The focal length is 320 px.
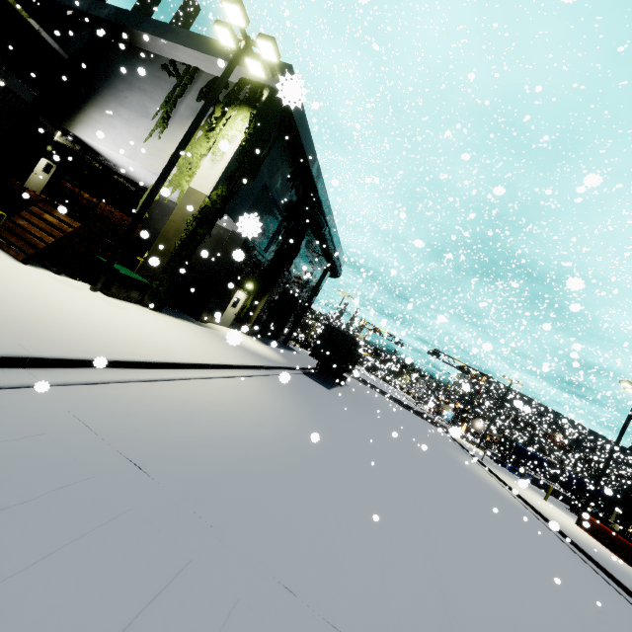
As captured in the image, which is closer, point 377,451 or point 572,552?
point 377,451

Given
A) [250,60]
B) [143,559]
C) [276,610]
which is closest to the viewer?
[143,559]

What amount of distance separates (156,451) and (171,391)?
2407 millimetres

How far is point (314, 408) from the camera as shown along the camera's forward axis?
41.5ft

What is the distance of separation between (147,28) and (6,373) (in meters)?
16.3

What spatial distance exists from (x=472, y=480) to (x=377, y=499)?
12576mm

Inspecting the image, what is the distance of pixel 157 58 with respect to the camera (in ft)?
47.4

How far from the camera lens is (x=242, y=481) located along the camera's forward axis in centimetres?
489

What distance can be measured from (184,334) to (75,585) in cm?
951

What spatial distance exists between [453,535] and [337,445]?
353cm

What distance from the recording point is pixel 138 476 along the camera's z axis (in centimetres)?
380

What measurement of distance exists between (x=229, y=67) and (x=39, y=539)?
1285 centimetres

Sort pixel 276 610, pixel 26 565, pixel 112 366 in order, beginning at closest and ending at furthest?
pixel 26 565, pixel 276 610, pixel 112 366

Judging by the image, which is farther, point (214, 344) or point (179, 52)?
point (179, 52)

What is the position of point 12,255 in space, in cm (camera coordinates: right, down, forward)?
(-887, -177, 923)

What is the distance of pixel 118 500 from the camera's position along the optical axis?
3.31 metres

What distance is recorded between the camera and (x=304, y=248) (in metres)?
24.6

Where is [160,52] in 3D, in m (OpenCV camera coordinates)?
(-7.03, -11.89, 14.27)

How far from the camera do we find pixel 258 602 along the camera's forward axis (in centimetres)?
304

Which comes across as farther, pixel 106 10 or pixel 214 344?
pixel 106 10

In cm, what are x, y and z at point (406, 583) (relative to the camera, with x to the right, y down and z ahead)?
(134, 396, 468)

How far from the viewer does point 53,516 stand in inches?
109

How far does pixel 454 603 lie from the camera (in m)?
4.85
